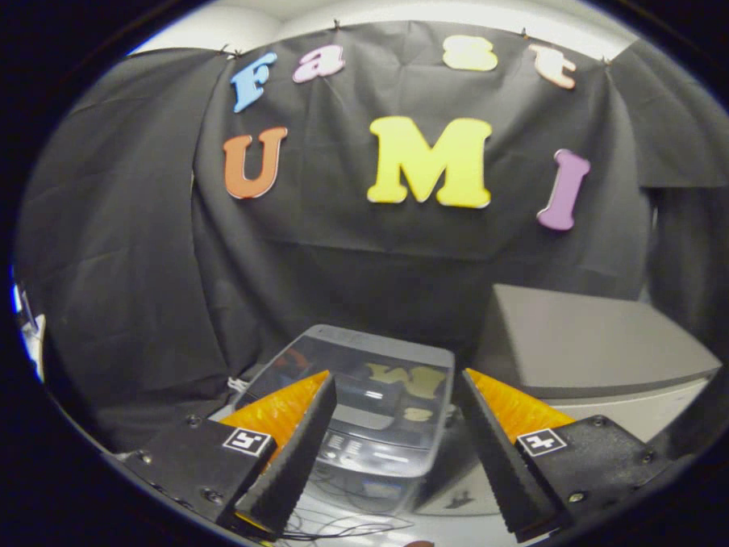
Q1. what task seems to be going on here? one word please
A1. unclear

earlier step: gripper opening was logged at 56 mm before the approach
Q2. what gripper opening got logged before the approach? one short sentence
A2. the gripper opening was logged at 56 mm.

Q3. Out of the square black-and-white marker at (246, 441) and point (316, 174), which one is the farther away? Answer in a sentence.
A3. Measured from the camera, the farther of the square black-and-white marker at (246, 441) and point (316, 174) is point (316, 174).

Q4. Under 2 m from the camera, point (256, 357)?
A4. yes

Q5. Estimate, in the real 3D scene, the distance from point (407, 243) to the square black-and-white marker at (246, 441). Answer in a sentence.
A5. The segment joining point (407, 243) and the square black-and-white marker at (246, 441) has a length of 0.536 m.

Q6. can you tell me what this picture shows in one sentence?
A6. a fisheye view past two gripper fingers toward a dark glossy-topped machine and a grey box, with colorful letters on a black curtain behind them.

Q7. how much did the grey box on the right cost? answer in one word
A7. unknown

